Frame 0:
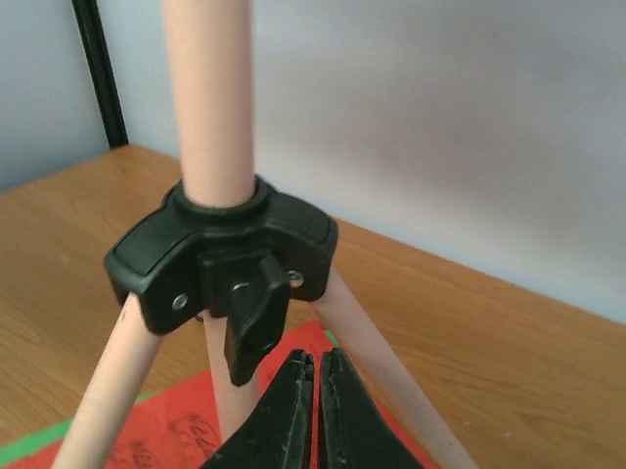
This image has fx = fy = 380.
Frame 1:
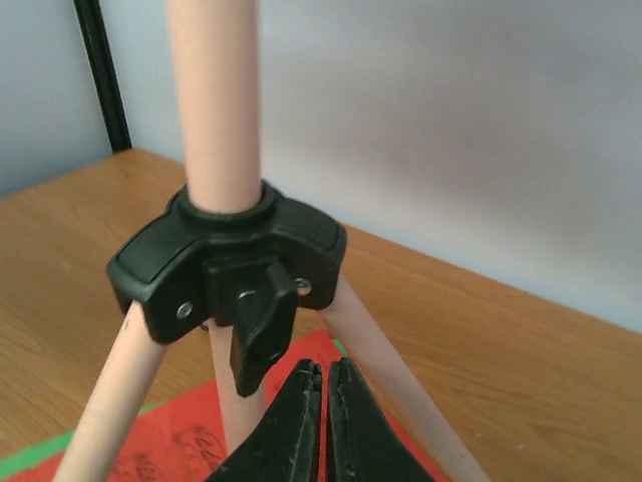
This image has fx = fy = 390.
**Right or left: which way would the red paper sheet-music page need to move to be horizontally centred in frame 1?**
Right.

